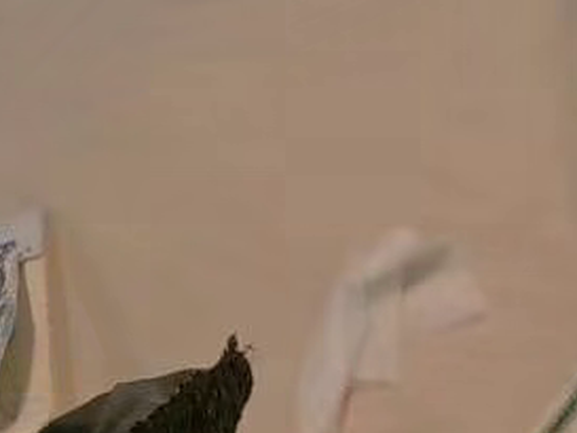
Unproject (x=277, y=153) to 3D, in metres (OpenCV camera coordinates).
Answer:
(-0.005, -0.034, 0.486)

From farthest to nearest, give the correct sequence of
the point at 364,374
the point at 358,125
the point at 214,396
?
the point at 358,125
the point at 364,374
the point at 214,396

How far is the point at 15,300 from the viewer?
0.438 m

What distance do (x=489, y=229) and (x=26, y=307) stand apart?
23.0 cm

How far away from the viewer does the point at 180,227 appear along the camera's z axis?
0.468 meters

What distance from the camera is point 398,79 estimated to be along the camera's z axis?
0.502 meters

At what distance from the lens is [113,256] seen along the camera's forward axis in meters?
0.466

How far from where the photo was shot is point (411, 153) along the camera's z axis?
462 mm

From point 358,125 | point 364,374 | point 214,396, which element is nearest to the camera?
point 214,396

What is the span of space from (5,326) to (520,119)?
0.281m

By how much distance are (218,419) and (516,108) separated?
39.1 cm

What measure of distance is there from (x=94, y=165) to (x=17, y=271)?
8.3 centimetres

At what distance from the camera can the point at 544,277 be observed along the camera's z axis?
0.388 m

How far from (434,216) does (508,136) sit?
0.065m

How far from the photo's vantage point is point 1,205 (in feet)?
1.672

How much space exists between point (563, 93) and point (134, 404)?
41.8 centimetres

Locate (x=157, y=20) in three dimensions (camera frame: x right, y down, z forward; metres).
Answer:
(-0.083, -0.126, 0.592)

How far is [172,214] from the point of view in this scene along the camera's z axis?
1.558ft

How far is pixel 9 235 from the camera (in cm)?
48.5

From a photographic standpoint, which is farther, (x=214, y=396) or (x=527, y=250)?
(x=527, y=250)

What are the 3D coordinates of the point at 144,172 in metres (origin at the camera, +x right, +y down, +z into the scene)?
(-0.079, -0.023, 0.501)

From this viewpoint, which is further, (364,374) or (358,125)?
(358,125)
